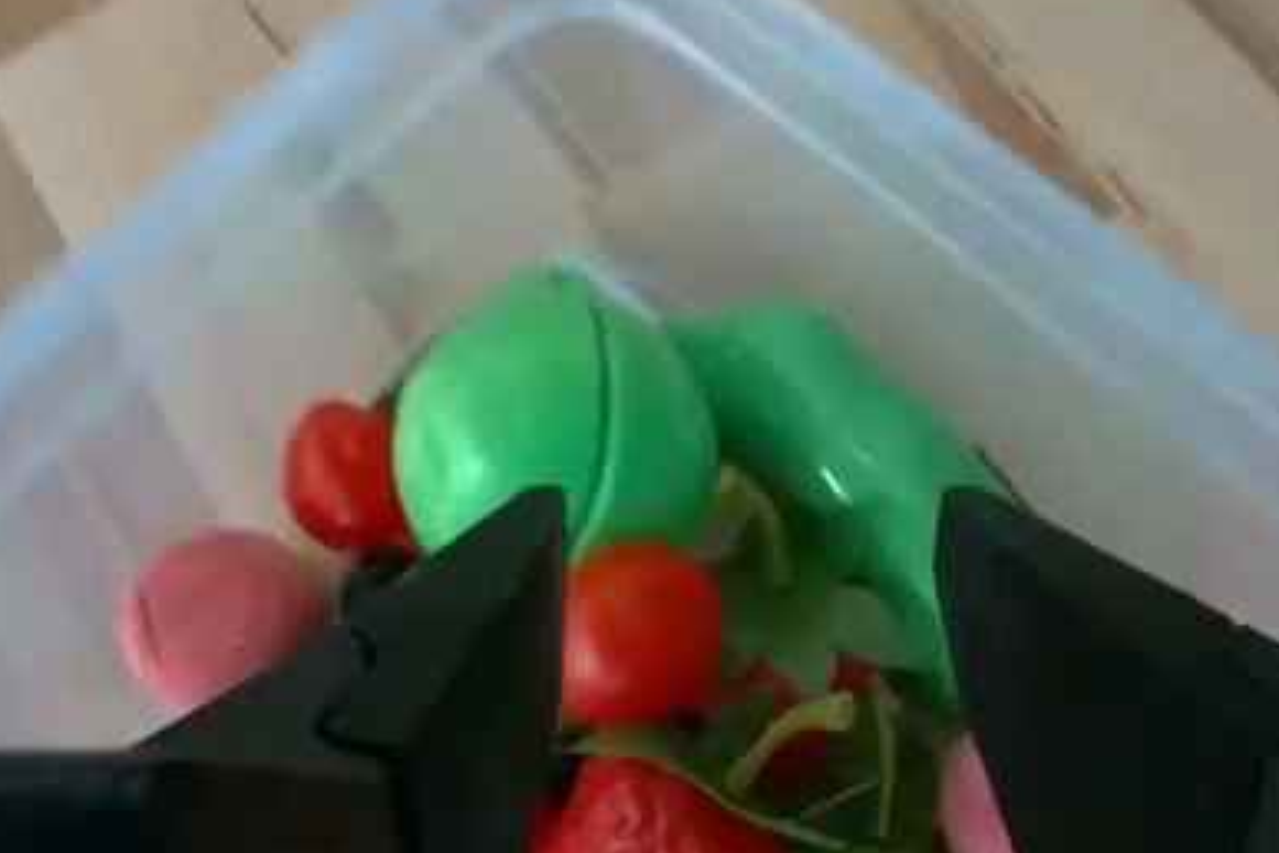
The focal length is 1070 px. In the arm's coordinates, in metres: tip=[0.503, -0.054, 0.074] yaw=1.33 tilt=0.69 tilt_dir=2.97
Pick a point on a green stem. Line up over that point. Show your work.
Green stem: pixel (824, 712)
Where the gripper would land: (766, 602)
Offset right in the image ≈ 0.007 m
Offset up in the image ≈ -0.016 m
Image right, in the arm's axes = (cos(yaw), sin(yaw)) = (cos(1.33), sin(1.33)) = (0.238, 0.971)
Image up, in the arm's axes = (-sin(yaw), cos(yaw)) = (-0.971, 0.238)
Move = offset right × image right + offset up × image up = 0.007 × (0.238, 0.971) + (-0.016) × (-0.971, 0.238) = (0.017, 0.003) m
New position = tip + move = (0.503, -0.054) + (0.017, 0.003) = (0.520, -0.051) m
Length of the move = √(0.017² + 0.003²) = 0.017 m
Lined up before moving (within 0.02 m)? 0.017 < 0.02, so yes
